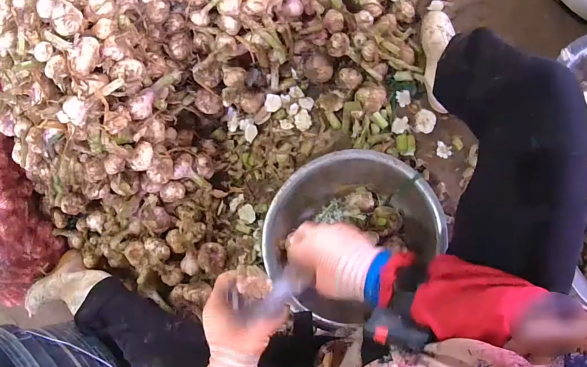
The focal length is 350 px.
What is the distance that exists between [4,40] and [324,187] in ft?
2.409

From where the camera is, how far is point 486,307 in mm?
275

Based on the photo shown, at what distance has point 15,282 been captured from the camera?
2.192 feet

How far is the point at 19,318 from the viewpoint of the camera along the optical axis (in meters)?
0.937

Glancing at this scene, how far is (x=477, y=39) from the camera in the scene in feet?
1.396

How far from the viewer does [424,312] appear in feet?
1.027

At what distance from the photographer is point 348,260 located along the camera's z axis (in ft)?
1.289

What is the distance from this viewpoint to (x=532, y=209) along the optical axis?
0.888 feet

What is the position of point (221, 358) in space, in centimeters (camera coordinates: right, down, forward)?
(-7.7, 19.3, 34.1)

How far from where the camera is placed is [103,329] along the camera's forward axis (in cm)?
59.2

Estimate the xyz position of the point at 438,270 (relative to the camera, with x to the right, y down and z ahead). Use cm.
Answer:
(15.8, 9.5, 34.5)

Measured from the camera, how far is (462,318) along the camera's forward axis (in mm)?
284

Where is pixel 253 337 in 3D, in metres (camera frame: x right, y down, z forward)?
(-0.040, 0.162, 0.335)

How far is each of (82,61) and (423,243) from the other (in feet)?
2.258
